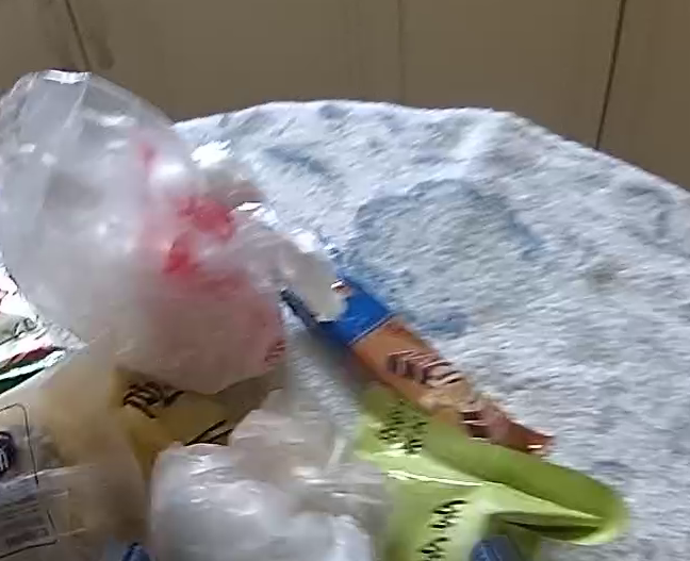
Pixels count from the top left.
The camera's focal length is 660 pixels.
1. At what distance from the camera does the spot at (203, 58) appear, in inches? Answer in JSON.
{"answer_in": 31.3}
2. What's the 3D distance the spot at (654, 64) to the spot at (67, 489), in inches? Answer in JSON.
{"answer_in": 42.6}
3. Would you say the spot at (234, 21) is behind the spot at (654, 64), depth-wise, from the camera's view? Answer in JSON.
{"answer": false}
4. Where along the depth axis is the spot at (67, 489), counting from the camera, in inches? Answer in JSON.
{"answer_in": 4.9}
5. Pick the nearer of the spot at (557, 306) and the spot at (107, 273). Answer in JSON.
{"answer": "spot at (107, 273)"}
